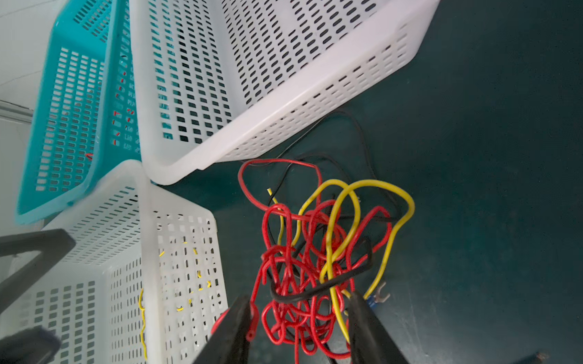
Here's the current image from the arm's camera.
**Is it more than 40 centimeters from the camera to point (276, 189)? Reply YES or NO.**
NO

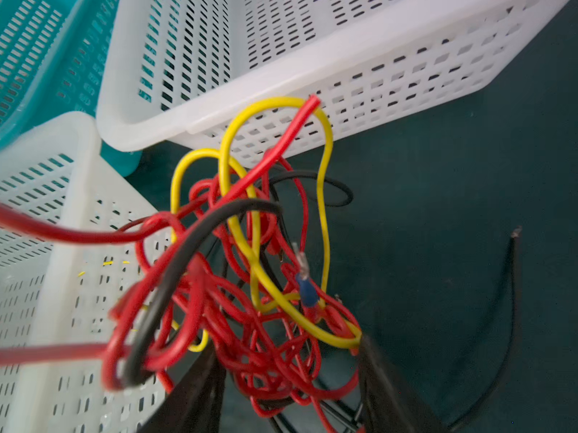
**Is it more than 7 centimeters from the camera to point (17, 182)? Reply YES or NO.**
YES

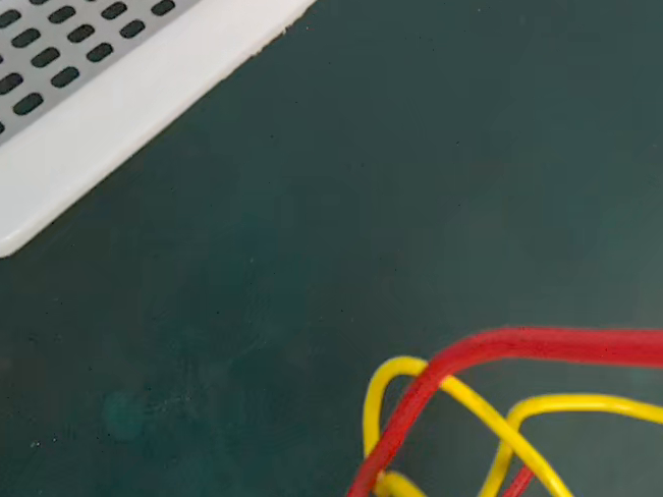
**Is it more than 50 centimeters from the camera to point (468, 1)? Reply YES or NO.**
NO

